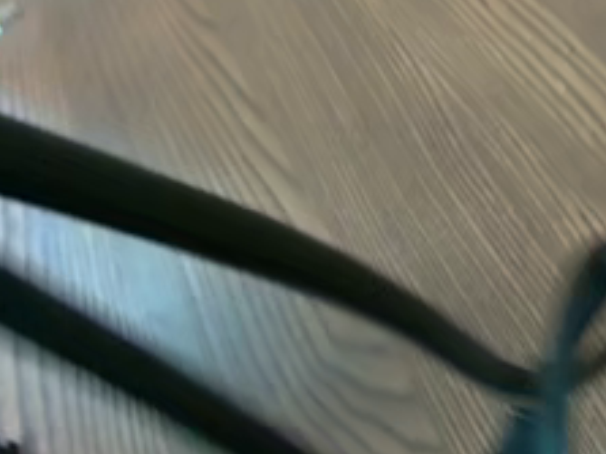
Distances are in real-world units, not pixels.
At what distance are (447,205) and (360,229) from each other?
0.049m

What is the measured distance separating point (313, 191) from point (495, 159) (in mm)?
108

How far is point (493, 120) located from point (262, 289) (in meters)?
0.148

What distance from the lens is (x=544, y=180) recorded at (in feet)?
1.327

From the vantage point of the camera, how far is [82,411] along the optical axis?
503mm

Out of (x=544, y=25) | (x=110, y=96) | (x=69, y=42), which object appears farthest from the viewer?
(x=69, y=42)

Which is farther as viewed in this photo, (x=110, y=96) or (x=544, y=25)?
(x=110, y=96)

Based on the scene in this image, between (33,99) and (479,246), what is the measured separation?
1.391 feet

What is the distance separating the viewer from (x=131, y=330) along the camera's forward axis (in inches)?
20.30

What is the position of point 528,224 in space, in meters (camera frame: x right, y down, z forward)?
(0.104, -0.001, 0.398)

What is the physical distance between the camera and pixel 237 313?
47.4cm

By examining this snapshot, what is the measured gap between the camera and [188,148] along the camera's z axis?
0.574 meters

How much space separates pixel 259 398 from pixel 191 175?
0.563 ft

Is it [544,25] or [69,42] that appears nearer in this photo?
[544,25]

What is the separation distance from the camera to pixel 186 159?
56.9cm

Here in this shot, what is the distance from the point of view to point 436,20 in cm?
50.7

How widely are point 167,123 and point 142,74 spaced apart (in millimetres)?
64

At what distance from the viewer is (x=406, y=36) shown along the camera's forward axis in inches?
20.27

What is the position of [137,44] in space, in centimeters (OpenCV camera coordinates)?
(-11.3, -12.9, 67.2)

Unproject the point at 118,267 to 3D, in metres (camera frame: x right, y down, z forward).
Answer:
(-0.104, 0.024, 0.550)

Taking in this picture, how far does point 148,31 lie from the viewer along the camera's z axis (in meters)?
0.674

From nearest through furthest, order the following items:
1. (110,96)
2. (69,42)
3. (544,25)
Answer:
1. (544,25)
2. (110,96)
3. (69,42)

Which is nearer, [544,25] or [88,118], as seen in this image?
[544,25]
